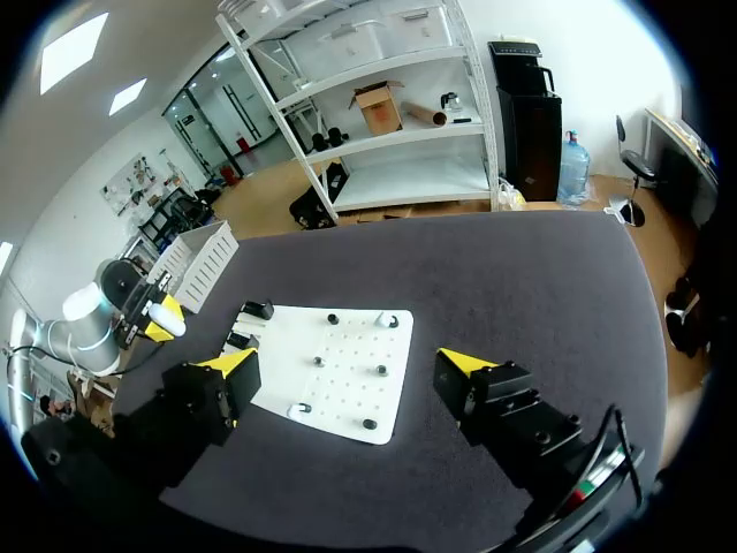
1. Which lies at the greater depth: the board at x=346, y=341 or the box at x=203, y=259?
the box
